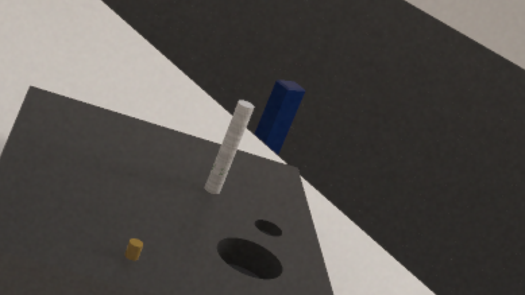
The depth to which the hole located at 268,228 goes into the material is 0.2 inches.
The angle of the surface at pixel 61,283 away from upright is 0 degrees.
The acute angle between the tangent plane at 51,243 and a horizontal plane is 0 degrees.
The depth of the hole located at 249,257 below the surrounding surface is 0.5 inches.
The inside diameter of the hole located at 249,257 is 1.1 inches.
